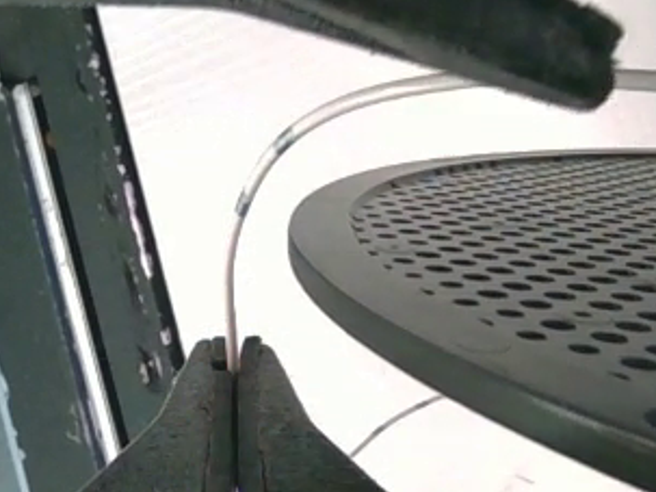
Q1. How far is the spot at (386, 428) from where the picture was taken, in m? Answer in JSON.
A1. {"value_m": 0.311}

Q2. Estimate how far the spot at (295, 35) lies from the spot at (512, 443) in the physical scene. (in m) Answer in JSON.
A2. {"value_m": 0.146}

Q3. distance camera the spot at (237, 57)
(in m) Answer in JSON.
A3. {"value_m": 0.325}

